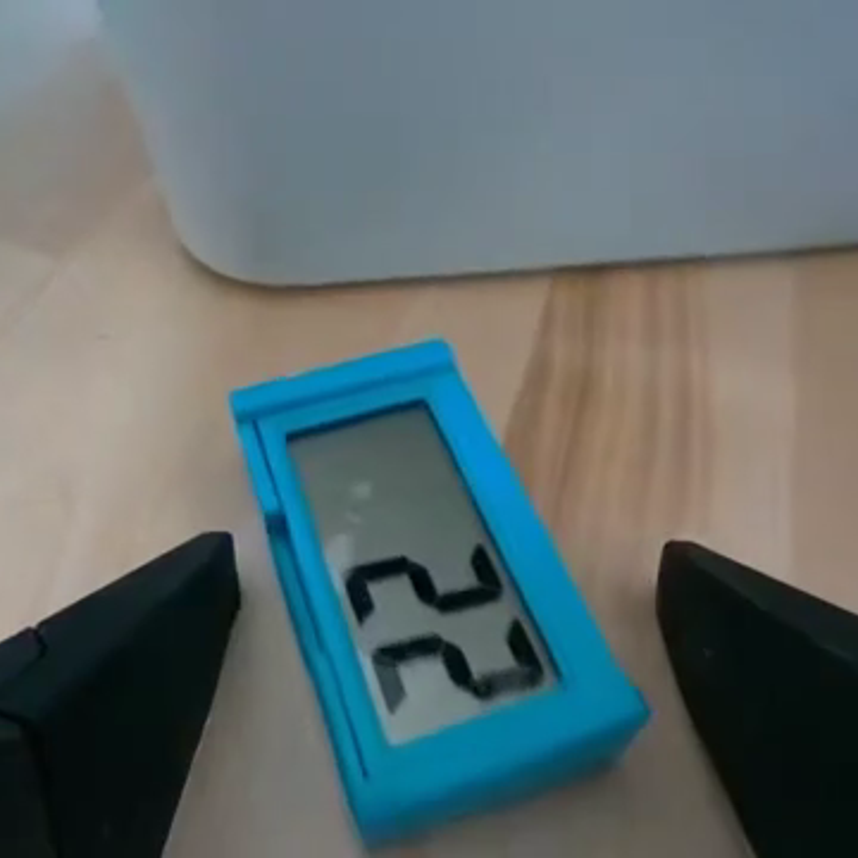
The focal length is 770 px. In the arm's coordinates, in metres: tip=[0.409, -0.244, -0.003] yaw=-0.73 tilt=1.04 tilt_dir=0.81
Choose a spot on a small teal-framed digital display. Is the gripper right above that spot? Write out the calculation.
Small teal-framed digital display: at (482, 701)
Where the gripper would land: (440, 571)
Gap right in the picture ≈ 0.002 m
Gap up in the picture ≈ -0.022 m
Picture right, in the arm's axes = (cos(yaw), sin(yaw)) = (cos(-0.73), sin(-0.73)) = (0.745, -0.667)
Picture up, in the arm's axes = (-sin(yaw), cos(yaw)) = (0.667, 0.745)
Move = gap right × picture right + gap up × picture up = 0.002 × (0.745, -0.667) + (-0.022) × (0.667, 0.745) = (-0.013, -0.018) m
New position = tip + move = (0.409, -0.244) + (-0.013, -0.018) = (0.396, -0.262) m
Length of the move = √((-0.013)² + (-0.018)²) = 0.022 m
Lined up (within 0.02 m)? 0.022 ≥ 0.02, so no
